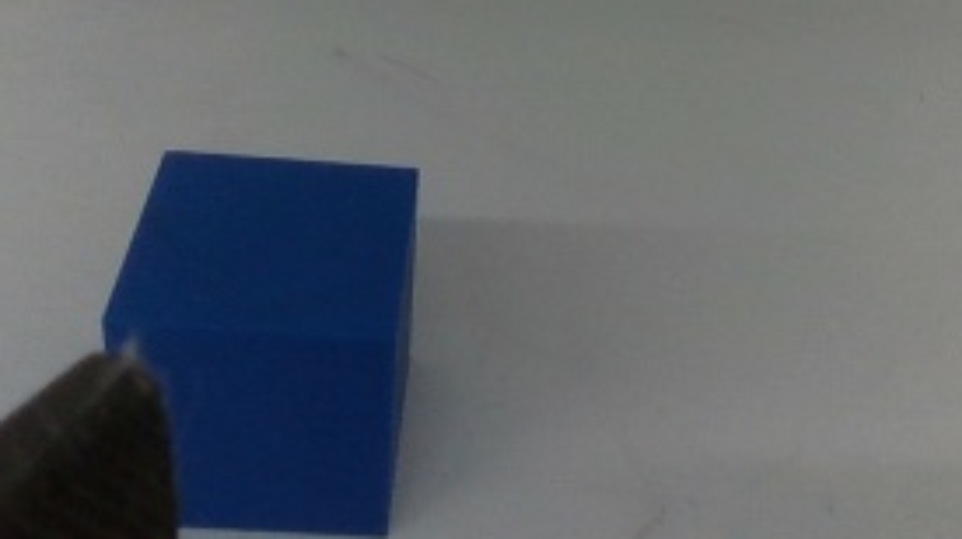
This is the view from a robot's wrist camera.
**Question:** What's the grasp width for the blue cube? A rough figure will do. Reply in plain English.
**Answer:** Probably around 2 in.

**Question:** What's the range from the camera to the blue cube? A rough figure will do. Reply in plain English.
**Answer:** Estimated at 11 in.

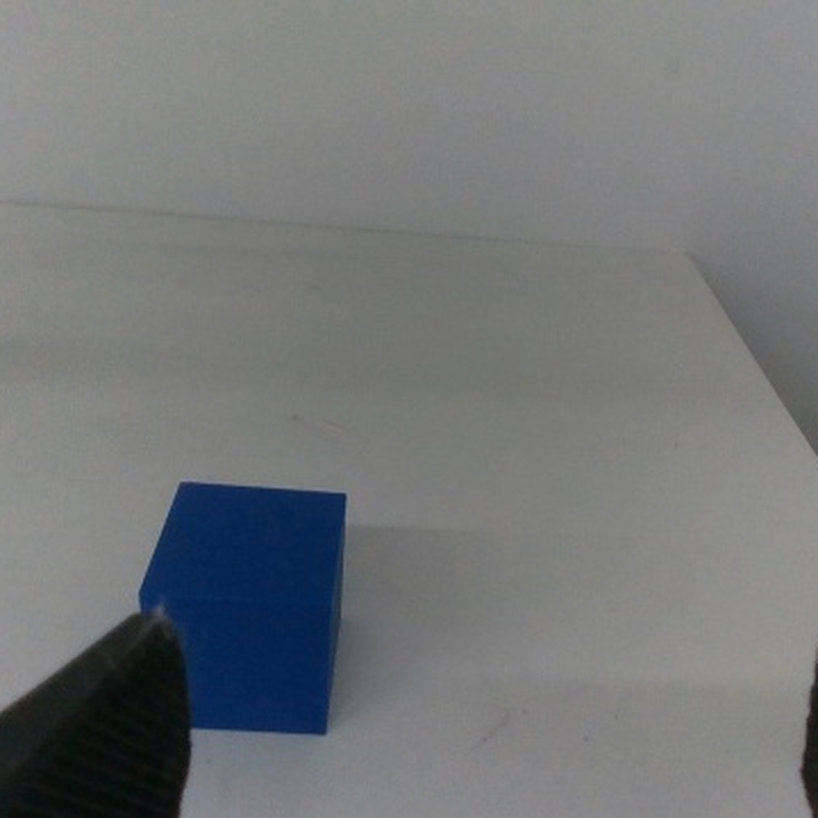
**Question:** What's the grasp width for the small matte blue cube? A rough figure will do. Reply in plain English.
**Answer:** Probably around 2 in.

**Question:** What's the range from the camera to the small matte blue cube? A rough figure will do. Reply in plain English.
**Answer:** Estimated at 11 in.

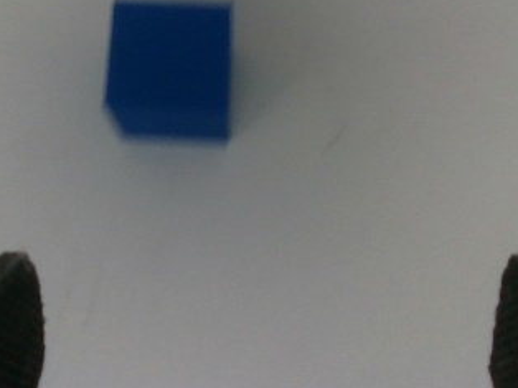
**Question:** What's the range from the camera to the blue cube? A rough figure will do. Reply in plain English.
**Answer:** Estimated at 12 in.

